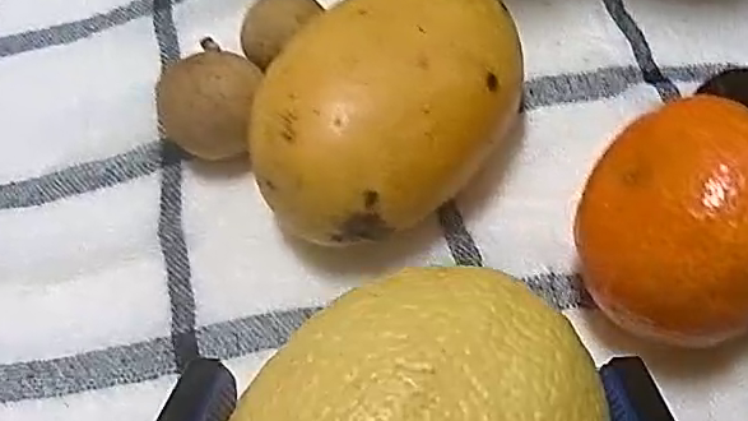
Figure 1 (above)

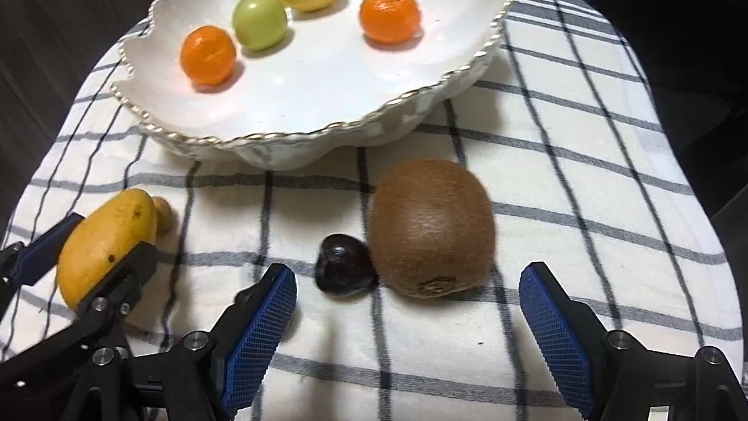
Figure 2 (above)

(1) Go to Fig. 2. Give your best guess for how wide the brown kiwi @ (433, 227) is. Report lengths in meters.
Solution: Around 0.054 metres.
